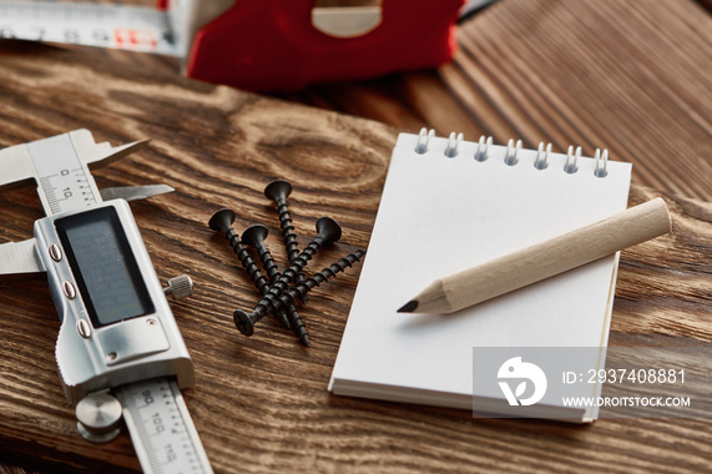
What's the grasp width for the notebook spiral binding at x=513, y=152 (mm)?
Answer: It's about 7 millimeters across.
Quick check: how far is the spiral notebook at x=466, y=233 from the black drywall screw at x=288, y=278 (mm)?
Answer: I get 52 millimeters.
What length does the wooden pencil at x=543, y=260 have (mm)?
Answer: around 75 millimeters
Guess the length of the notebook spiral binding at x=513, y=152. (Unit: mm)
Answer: About 54 millimeters, I think.
